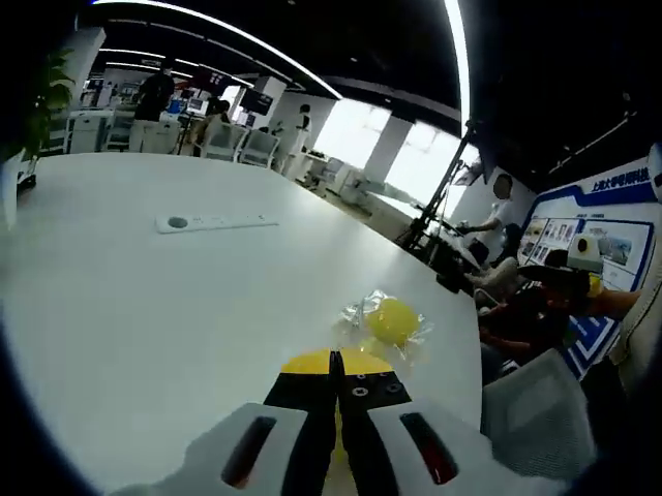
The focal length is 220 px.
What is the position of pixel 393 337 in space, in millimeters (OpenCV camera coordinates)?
(87, 133, 300)

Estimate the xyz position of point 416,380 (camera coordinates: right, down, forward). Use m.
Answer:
(0.114, 0.187, 0.252)

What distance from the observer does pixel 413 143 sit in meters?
4.426

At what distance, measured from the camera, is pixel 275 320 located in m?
0.257

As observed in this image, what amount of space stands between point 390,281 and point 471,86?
2728mm

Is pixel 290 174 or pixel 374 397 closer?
pixel 374 397

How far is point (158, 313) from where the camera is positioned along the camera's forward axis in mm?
172

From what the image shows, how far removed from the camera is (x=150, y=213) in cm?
30.1

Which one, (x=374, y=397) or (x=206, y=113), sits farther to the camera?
(x=206, y=113)

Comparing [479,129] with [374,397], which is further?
[479,129]

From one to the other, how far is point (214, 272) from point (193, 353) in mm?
140

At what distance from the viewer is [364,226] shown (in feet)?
2.848

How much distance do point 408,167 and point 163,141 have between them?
467.4cm

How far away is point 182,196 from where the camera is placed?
1.357 ft

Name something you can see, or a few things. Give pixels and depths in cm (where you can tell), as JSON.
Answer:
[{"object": "rounder block", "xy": [392, 319], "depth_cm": 30.3}, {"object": "yellow block", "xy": [357, 362]}]

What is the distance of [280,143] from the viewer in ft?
10.632

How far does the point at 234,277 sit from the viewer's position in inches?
11.35

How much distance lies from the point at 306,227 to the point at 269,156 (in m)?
2.957
